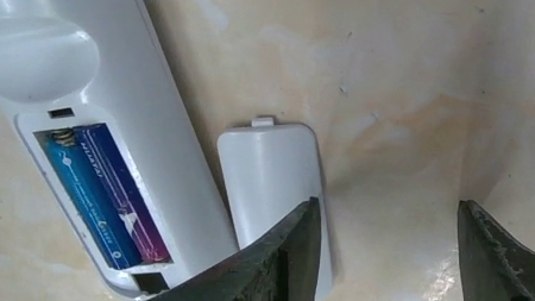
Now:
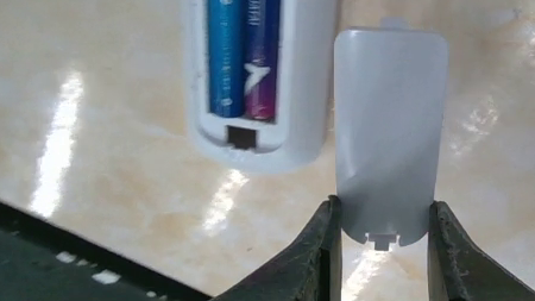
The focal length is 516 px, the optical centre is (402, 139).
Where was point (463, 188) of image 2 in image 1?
[380, 300]
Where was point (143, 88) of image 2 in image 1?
[37, 231]
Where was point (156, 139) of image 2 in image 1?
[64, 277]
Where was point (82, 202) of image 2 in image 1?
out of view
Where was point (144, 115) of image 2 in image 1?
[46, 256]
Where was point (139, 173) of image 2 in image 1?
out of view
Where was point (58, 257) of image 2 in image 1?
out of view
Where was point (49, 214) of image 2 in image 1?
out of view
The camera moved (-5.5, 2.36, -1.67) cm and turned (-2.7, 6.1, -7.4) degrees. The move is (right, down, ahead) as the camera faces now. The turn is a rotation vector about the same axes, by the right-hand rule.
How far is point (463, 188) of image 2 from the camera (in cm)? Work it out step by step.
Same point in image 1: (380, 300)
Lens distortion: small
With the camera's turn undone = (380, 300) rotated by (2.7, -6.1, 7.4) degrees = (306, 268)
Parallax in x = 306 - 463 = -157 px
Pixels from centre = 306 - 402 = -96 px
Depth = (focal length × move right - pixels from centre × move ahead) / parallax = (516 × (-5.5) - (-96) × (-1.67)) / (-157) = (-2838 - 160.32) / (-157) = -2998.32 / (-157) = 19.1 cm
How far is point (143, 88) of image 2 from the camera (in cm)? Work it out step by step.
Same point in image 1: (37, 231)
Lens distortion: small
With the camera's turn undone = (37, 231) rotated by (2.7, -6.1, 7.4) degrees = (-58, 158)
Parallax in x = -58 - 143 = -201 px
Pixels from centre = -58 - 402 = -460 px
Depth = (focal length × move right - pixels from centre × move ahead) / parallax = (516 × (-5.5) - (-460) × (-1.67)) / (-201) = (-2838 - 768.2) / (-201) = -3606.2 / (-201) = 17.9 cm
